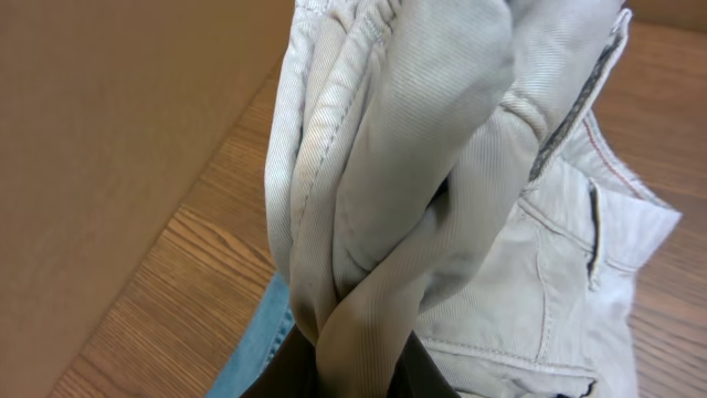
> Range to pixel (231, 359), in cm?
29.6
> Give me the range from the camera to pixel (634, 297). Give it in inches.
10.8
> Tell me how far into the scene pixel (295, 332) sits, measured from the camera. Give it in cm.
7.7
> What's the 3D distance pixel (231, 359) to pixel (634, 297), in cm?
32.4
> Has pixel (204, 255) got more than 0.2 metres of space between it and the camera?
Yep.
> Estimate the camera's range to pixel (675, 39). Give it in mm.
343
